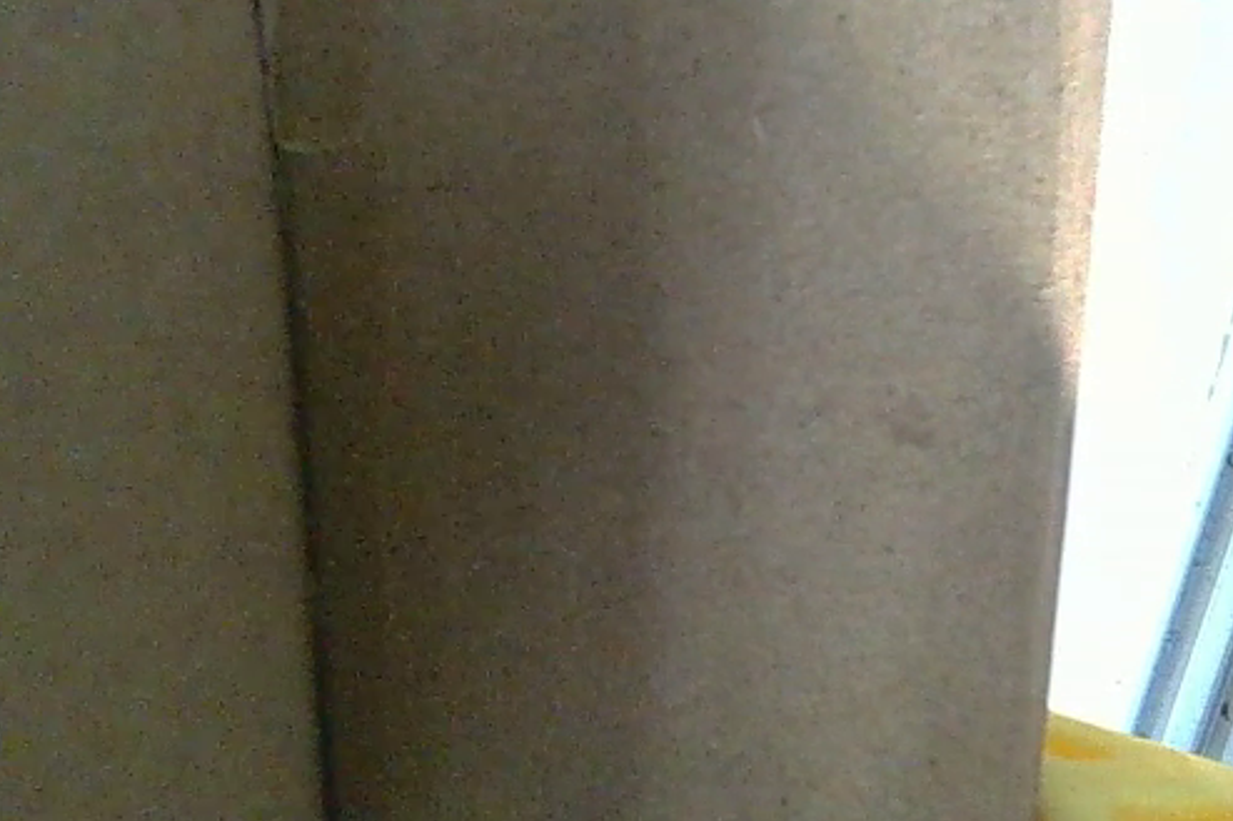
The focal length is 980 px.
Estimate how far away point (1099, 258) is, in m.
0.219
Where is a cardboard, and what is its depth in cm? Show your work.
Pixel: (687, 93)
Edge pixels: (308, 381), (1069, 381)
Span in the image = 1069 − 308 = 761 px
True span ≈ 4.4 cm
Depth = focal length × true span ÷ span in the image = 980 × 4.4 ÷ 761 = 5.7 cm
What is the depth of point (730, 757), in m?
0.061
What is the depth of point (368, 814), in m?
0.059
